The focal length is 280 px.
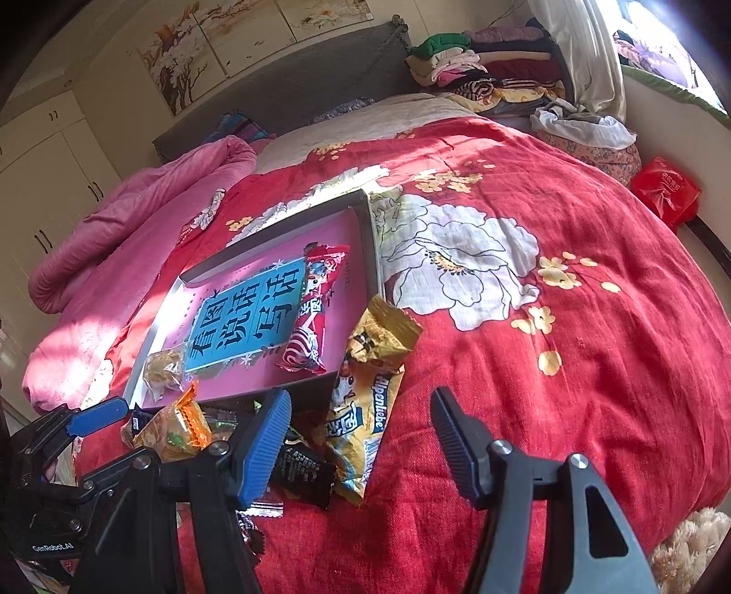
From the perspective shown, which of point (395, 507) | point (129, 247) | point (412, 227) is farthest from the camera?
point (129, 247)

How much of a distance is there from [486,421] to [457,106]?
39.35 inches

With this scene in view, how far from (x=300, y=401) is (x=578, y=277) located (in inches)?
8.78

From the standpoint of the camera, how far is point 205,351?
0.259m

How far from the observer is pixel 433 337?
17.8cm

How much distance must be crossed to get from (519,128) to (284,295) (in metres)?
1.527

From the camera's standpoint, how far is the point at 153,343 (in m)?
0.289

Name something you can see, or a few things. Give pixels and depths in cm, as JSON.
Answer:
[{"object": "yellow Alpenliebe bag", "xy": [361, 411], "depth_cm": 13.4}, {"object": "black wrapper", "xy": [302, 471], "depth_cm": 12.5}, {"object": "red floral quilt", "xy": [571, 365], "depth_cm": 13.1}]

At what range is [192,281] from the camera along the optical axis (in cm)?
36.4

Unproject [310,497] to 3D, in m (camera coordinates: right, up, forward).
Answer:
(-0.030, -0.102, 0.135)

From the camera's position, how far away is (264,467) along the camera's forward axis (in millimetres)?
80

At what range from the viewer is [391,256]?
0.799 feet

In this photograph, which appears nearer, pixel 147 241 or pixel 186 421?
pixel 186 421

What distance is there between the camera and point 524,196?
23.4cm

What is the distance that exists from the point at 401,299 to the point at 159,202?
86.9cm

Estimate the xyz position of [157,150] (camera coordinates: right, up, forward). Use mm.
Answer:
(-1765, 1457, 1590)

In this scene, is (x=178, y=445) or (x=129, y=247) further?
(x=129, y=247)

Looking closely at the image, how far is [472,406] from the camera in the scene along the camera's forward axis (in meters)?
0.133
